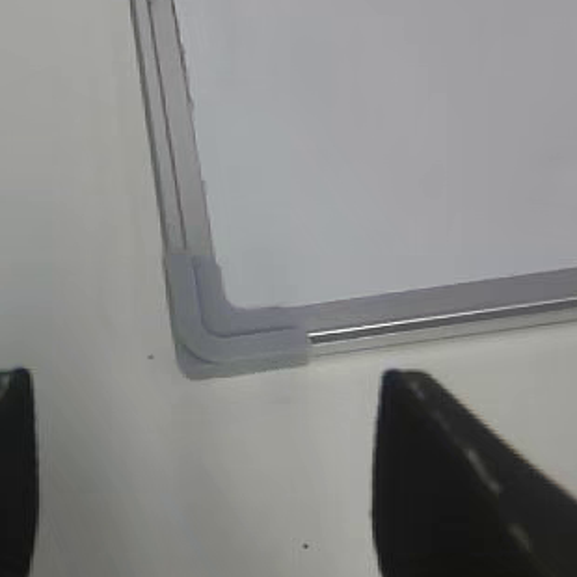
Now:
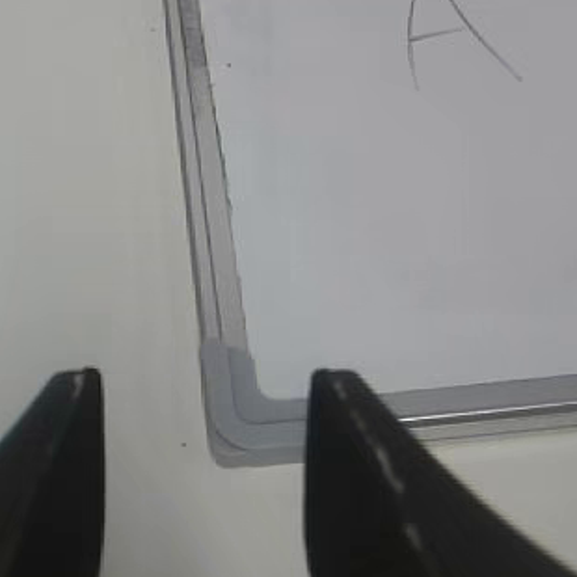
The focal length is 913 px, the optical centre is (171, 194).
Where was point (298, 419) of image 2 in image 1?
[271, 329]
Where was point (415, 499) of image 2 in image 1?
on the gripper
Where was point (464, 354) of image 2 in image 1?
[438, 254]
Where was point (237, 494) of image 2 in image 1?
[207, 407]
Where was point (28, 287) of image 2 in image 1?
out of view
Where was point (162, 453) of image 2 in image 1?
[129, 368]
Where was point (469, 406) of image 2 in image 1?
[444, 308]
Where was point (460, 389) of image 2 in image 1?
[434, 291]
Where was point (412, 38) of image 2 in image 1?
out of view
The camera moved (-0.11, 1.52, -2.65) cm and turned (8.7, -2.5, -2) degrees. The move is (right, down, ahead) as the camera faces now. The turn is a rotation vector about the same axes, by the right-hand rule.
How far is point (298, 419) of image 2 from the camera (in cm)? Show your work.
Match in image 1: (271, 329)
Lens distortion: small
Without the rotation = (271, 329) rotated by (-8.7, 2.5, 2) degrees = (308, 481)
Parallax in y = 481 - 419 = 62 px
Pixels from centre = 481 - 194 = 287 px
Depth = (focal length * move down - pixels from centre * move ahead) / parallax = (913 * 1.52 - 287 * (-2.65)) / 62 = (1387.76 - (-760.55)) / 62 = 2148.31 / 62 = 34.7 cm
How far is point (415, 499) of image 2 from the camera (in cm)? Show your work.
Match in image 1: it moves with the camera, so can't triangulate
Estimated depth: about 8.5 cm
